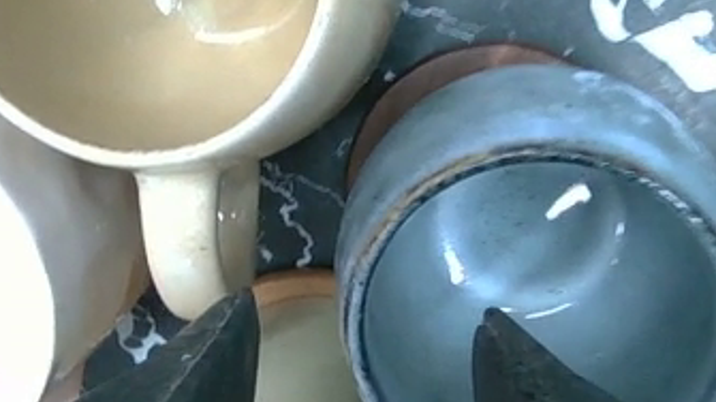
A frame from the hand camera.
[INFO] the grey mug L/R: right
